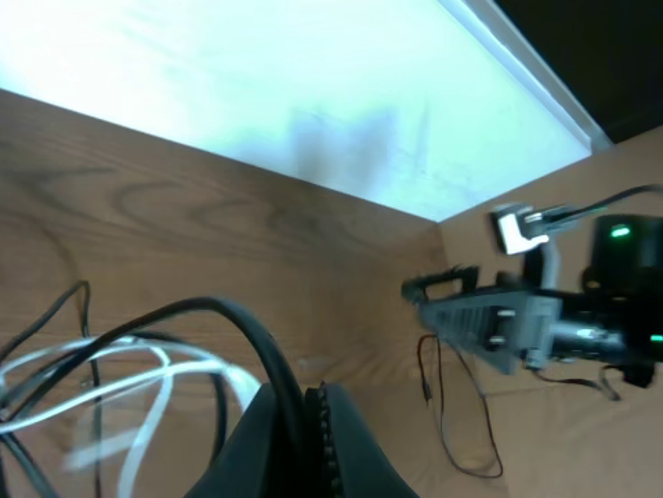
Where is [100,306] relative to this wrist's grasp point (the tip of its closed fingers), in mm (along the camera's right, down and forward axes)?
(-235, 26, 357)

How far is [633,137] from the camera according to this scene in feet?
2.895

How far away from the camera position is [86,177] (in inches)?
19.20

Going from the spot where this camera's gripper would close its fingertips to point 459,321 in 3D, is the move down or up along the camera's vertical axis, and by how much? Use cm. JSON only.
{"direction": "down", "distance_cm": 2.4}

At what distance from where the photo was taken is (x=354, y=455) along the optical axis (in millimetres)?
64

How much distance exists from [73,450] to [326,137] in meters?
0.503

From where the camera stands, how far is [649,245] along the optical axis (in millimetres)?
353

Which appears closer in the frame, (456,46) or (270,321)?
(456,46)

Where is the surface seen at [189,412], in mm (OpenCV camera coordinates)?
(-158, 182, 488)

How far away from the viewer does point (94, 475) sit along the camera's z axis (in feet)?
1.305

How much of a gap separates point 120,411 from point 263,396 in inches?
16.70

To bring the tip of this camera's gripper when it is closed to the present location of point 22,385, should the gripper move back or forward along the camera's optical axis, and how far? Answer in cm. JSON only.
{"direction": "forward", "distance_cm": 28.3}

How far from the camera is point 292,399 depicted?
0.273ft

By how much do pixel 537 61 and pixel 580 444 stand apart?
2.289 ft

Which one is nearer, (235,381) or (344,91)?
(235,381)

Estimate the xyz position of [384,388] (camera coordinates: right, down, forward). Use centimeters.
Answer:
(8.8, 23.3, 76.0)

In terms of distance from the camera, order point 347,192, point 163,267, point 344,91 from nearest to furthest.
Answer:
point 163,267 → point 344,91 → point 347,192

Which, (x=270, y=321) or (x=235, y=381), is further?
(x=270, y=321)

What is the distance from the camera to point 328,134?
66.5cm

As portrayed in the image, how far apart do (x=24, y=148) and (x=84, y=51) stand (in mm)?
120

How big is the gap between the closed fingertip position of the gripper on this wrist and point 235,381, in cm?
48.1

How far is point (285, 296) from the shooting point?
657 millimetres

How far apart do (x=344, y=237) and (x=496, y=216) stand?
0.433 meters

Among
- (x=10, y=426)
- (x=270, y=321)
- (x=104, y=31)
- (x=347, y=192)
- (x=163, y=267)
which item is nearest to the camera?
(x=10, y=426)

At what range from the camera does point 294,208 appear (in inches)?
29.16

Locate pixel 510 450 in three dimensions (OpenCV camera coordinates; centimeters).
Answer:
(37.0, 41.8, 95.4)

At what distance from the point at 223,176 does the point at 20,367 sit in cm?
36.0
